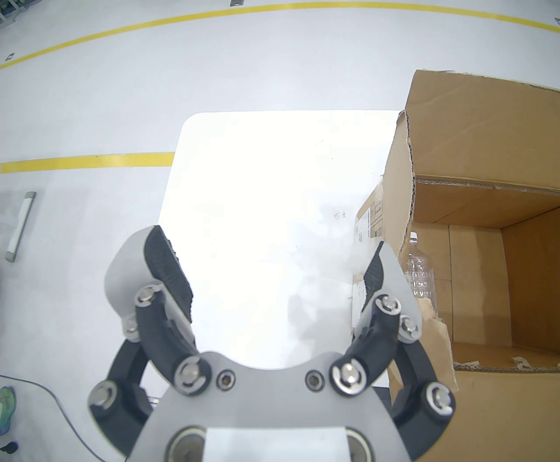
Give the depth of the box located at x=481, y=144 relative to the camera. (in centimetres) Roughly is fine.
24 centimetres

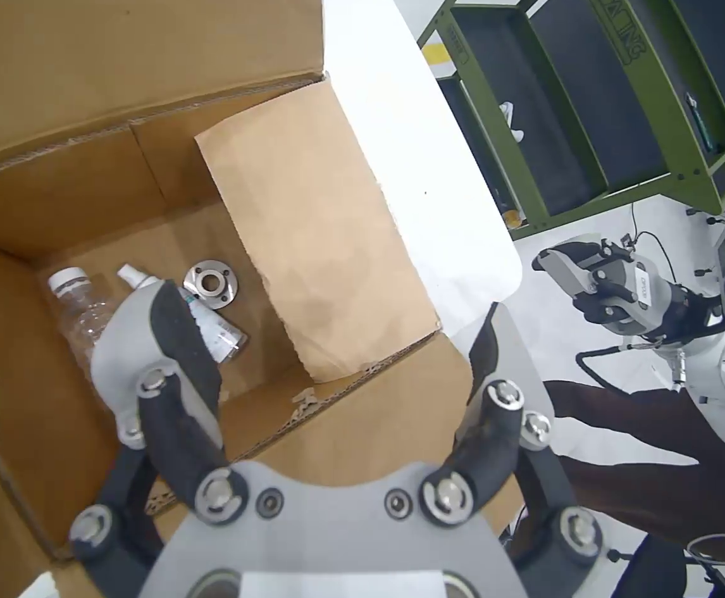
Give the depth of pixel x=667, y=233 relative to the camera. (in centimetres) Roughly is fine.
198 centimetres

